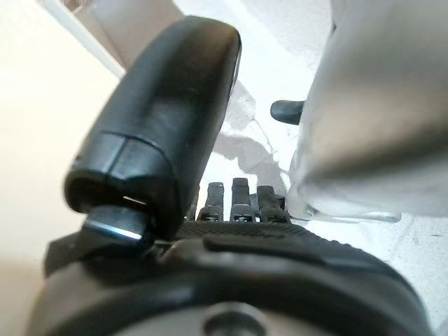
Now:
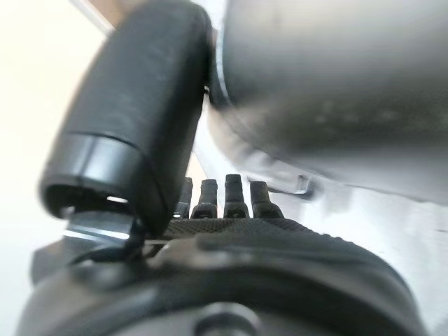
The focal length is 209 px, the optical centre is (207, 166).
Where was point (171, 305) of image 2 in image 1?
on the gripper
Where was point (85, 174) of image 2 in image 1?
moved
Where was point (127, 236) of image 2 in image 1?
moved
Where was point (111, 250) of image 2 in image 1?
moved
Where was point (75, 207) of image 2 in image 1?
on the gripper
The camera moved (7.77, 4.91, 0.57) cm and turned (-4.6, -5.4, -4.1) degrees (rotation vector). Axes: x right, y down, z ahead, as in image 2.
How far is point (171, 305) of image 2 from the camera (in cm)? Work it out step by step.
Match in image 1: it moves with the camera, so can't triangulate
Depth by eye ≈ 4.3 cm
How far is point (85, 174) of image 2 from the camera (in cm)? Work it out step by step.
Match in image 1: it moved, so can't triangulate
Depth by eye ≈ 4.7 cm
